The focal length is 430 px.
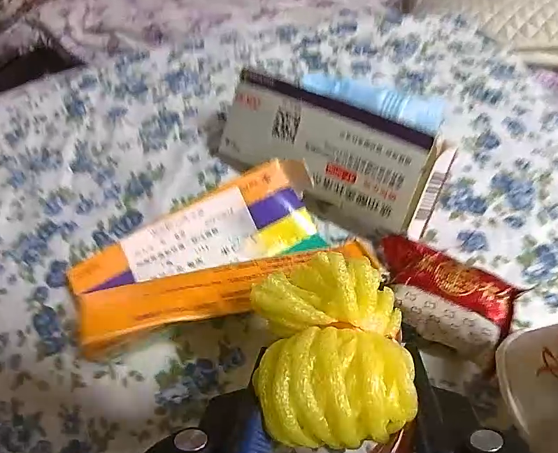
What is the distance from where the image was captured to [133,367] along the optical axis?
15.4 cm

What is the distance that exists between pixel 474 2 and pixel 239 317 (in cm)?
55.5

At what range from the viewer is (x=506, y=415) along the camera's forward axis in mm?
134

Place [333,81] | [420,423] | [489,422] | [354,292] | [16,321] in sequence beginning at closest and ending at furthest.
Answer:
[420,423] < [354,292] < [489,422] < [16,321] < [333,81]

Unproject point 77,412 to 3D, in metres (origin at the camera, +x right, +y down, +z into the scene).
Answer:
(-0.080, 0.069, 0.142)

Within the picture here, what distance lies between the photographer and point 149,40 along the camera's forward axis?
66.5cm

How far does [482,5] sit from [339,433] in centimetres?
59.0

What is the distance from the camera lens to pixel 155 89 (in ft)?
0.876

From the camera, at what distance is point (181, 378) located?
0.151 metres

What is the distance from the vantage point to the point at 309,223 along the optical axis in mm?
183

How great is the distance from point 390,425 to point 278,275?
46 mm

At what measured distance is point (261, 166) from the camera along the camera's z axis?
0.608 feet

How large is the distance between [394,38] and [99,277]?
27.5 centimetres

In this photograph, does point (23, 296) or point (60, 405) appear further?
point (23, 296)

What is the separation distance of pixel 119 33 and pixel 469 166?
0.705m

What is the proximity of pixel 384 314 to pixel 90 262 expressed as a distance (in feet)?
0.404

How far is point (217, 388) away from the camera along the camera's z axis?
148 millimetres

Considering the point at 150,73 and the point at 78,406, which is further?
the point at 150,73

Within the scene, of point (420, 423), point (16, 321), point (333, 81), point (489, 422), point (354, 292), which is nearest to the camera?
point (420, 423)

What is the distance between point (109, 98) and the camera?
0.264 meters

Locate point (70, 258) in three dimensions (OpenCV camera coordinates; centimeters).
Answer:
(-9.9, 1.3, 18.6)

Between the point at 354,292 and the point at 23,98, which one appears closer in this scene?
the point at 354,292

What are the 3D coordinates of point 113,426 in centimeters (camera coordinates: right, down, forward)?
(-6.4, 7.2, 13.9)
